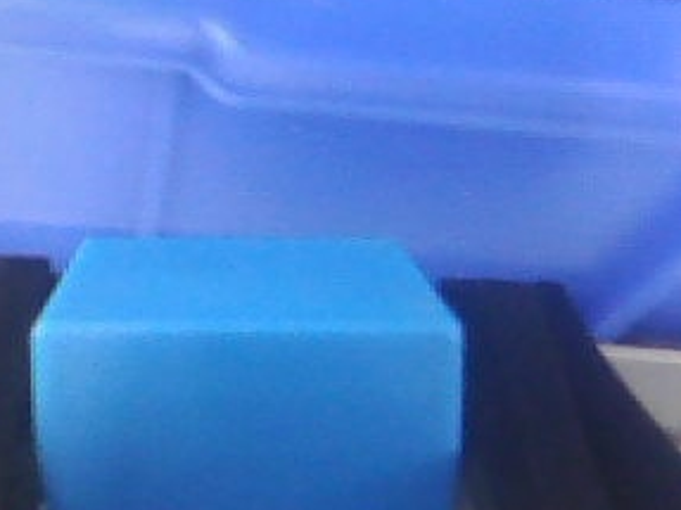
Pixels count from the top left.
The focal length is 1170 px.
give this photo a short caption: blue block in a gripper
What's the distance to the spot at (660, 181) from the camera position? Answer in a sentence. I'd say 25.2 cm.
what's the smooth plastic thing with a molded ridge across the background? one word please bin
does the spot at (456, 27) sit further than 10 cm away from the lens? yes
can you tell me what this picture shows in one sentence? a bright blue block sits between the dark fingers of a gripper, with a blue plastic bin filling the background.
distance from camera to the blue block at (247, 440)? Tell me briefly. Maybe 9.6 cm.
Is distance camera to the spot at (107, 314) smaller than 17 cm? yes
